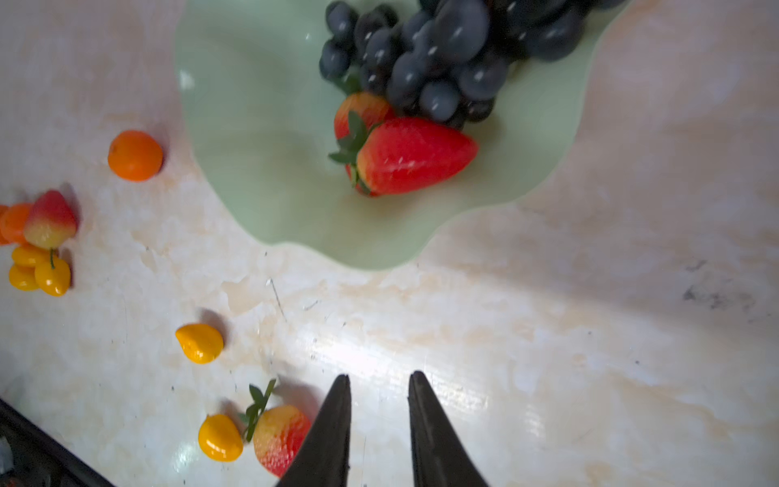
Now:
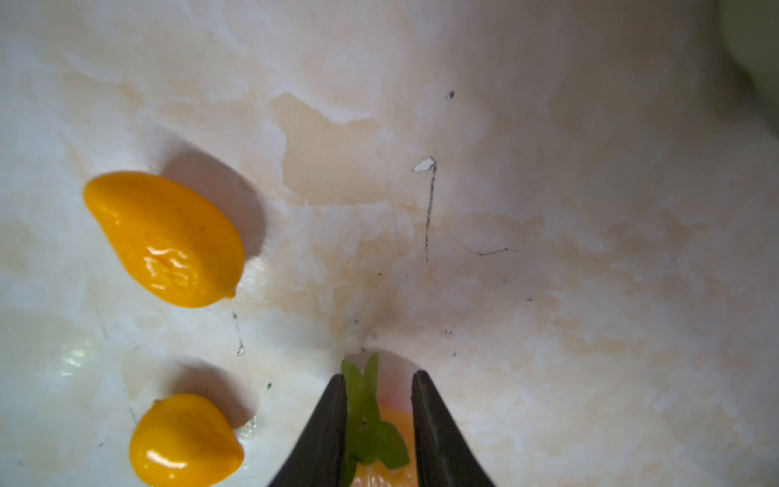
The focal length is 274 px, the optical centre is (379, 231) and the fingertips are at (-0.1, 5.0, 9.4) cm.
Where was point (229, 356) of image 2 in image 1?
[233, 394]
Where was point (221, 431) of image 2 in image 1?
[235, 436]
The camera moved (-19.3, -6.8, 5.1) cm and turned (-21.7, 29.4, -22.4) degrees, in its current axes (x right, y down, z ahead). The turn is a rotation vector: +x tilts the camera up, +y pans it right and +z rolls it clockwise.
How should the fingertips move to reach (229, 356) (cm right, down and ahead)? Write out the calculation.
Same point in image 1: (233, 394)
Lens distortion: small
With the camera's turn undone = (233, 394) rotated by (21.7, -29.4, 22.4) degrees = (-68, 203)
Disparity in x = -68 - 229 = -297 px
Pixels from centre = -68 - 379 = -447 px
Depth = (focal length * move right - pixels from centre * move ahead) / disparity = (274 * (-19.3) - (-447) * 5.1) / (-297) = (-5288.2 - (-2279.7)) / (-297) = -3008.5 / (-297) = 10.1 cm
Right of the camera ≈ -5.5 cm
Down from the camera ≈ 4.3 cm
Offset = (right, down, depth) - fingertips = (-5.5, 4.3, 10.1) - (-0.1, 5.0, 9.4) = (-5.4, -0.7, 0.7) cm
Would the fingertips close on that exact spot? no
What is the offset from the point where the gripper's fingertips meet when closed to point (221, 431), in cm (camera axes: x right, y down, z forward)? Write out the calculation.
Same point in image 1: (235, 436)
Lens distortion: small
With the camera's turn undone = (235, 436) rotated by (21.7, -29.4, 22.4) degrees = (-66, 256)
Disparity in x = -66 - 221 = -287 px
Pixels from centre = -66 - 379 = -445 px
Depth = (focal length * move right - pixels from centre * move ahead) / disparity = (274 * (-19.3) - (-445) * 5.1) / (-287) = (-5288.2 - (-2269.5)) / (-287) = -3018.7 / (-287) = 10.5 cm
Right of the camera ≈ -6.0 cm
Down from the camera ≈ 7.2 cm
Offset = (right, down, depth) - fingertips = (-6.0, 7.2, 10.5) - (-0.1, 5.0, 9.4) = (-5.9, 2.2, 1.1) cm
Would the fingertips close on that exact spot? no
